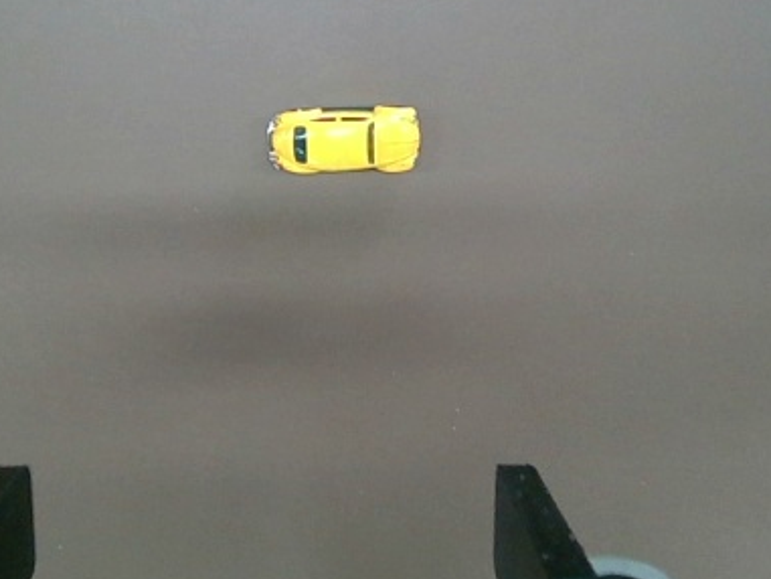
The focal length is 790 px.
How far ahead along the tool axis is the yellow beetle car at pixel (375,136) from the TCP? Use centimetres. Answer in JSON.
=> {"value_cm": 39.8}
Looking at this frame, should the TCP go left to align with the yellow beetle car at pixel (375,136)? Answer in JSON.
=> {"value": false}
